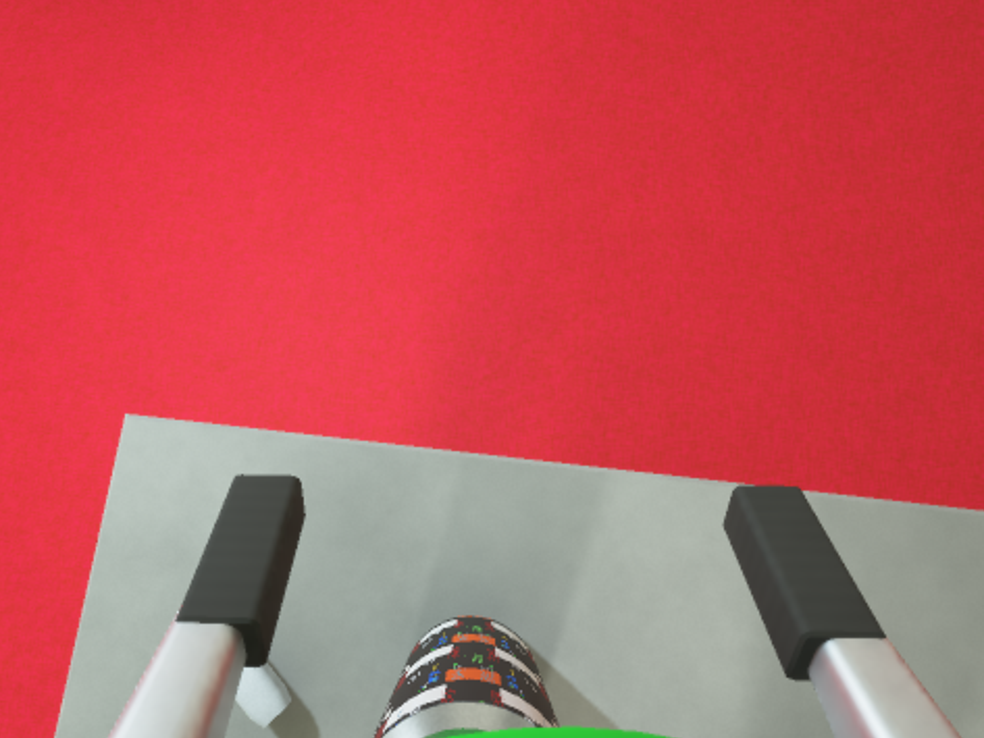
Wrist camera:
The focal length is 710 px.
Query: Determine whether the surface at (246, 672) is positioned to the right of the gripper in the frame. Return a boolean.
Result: False
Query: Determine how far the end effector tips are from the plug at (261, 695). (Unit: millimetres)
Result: Approximately 200 millimetres
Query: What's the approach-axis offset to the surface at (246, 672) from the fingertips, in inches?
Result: Approximately 3.0 inches
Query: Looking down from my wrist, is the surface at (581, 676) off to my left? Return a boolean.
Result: False
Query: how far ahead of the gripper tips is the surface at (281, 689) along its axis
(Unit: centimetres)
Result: Approximately 7.5 centimetres
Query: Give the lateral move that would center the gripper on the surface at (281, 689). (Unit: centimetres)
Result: 7.6 centimetres left
